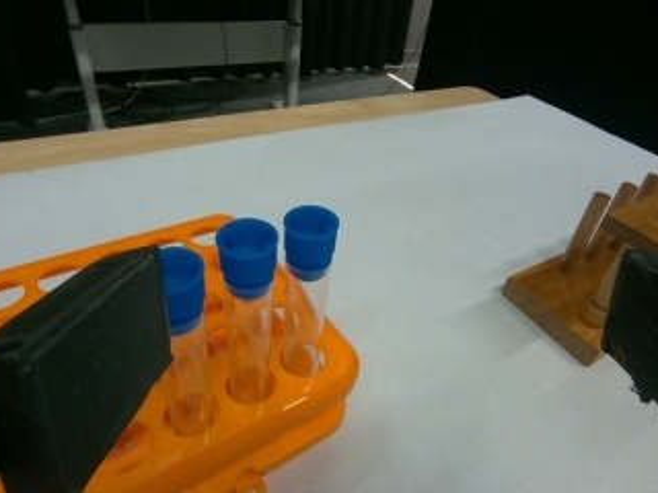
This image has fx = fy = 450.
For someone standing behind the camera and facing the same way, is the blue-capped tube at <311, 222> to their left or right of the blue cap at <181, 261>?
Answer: right
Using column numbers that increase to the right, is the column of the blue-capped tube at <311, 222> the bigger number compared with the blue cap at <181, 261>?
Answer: yes
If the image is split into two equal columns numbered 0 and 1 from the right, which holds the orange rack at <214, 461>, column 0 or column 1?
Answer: column 1
